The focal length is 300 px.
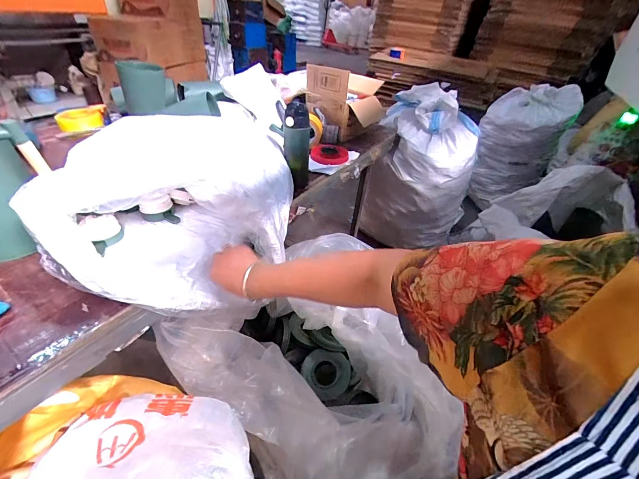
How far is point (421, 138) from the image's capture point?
1.215 metres

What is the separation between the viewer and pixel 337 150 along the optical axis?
107.0 centimetres

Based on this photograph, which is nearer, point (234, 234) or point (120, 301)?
point (120, 301)

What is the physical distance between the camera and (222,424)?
0.448m

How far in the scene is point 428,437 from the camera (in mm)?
607

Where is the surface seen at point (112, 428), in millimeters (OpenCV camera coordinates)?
(-270, 247, 397)

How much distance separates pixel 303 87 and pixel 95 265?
939 millimetres

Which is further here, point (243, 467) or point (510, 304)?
point (243, 467)

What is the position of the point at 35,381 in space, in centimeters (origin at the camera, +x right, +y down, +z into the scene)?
(-39.1, 19.5, 41.8)

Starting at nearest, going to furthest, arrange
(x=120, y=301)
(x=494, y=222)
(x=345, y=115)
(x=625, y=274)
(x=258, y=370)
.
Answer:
(x=625, y=274)
(x=120, y=301)
(x=258, y=370)
(x=345, y=115)
(x=494, y=222)

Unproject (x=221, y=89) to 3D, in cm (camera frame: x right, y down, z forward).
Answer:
(-39.1, -59.6, 120.4)

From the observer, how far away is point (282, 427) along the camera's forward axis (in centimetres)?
49.7

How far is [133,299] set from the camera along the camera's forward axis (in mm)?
512

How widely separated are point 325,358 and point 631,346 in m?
0.725

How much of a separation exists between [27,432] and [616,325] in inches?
32.82

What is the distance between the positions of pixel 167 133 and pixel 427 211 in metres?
1.063

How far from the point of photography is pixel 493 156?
184.1cm

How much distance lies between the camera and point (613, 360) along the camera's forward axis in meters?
0.160

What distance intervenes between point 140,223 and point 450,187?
113.8 centimetres

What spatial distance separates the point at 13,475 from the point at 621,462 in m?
0.829

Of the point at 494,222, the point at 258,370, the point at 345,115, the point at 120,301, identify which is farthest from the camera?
the point at 494,222

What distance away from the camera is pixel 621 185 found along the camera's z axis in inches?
55.66
